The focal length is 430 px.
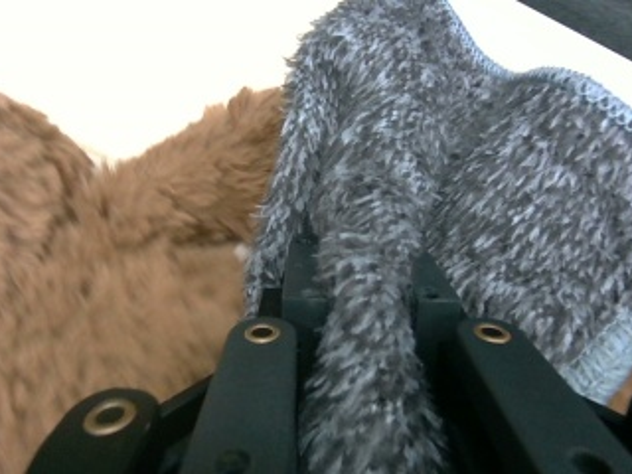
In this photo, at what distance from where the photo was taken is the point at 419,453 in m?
0.07

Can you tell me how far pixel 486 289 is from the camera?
0.359ft

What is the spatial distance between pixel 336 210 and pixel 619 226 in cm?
7.6

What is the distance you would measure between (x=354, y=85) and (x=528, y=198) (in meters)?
0.06

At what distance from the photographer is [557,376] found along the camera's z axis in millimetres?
61

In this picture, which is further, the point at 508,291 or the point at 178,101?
the point at 178,101

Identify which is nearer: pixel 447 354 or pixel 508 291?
pixel 447 354

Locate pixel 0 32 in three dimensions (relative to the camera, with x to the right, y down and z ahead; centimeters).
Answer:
(-17.6, -11.4, 23.7)

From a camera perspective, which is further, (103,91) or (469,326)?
(103,91)

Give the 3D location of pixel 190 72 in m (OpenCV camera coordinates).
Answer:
(-0.074, -0.097, 0.251)

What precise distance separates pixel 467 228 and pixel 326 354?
0.213 feet

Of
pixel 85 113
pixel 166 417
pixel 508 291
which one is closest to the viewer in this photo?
pixel 166 417

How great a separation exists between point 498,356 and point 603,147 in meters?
0.09

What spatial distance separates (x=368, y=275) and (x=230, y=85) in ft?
0.67

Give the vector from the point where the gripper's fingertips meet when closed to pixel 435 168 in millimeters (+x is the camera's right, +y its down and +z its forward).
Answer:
(26, -26, 10)

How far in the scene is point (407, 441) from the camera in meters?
0.07

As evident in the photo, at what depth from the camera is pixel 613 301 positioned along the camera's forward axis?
10.2 cm

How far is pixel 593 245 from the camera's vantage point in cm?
11.1

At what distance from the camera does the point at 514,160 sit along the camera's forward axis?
0.13 meters

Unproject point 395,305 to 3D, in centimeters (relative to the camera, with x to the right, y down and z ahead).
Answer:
(1.4, 1.2, 7.8)

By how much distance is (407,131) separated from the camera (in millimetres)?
113

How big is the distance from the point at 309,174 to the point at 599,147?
8.3 cm

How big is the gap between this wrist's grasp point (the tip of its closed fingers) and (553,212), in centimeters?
5.9

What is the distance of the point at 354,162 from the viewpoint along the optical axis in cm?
10.2

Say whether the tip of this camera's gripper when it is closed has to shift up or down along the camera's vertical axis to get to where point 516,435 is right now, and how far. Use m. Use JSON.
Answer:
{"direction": "down", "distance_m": 0.017}

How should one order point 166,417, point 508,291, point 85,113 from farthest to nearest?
point 85,113
point 508,291
point 166,417

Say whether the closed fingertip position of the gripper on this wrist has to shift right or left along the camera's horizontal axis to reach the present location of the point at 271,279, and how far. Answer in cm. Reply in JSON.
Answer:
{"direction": "left", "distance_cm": 1.9}
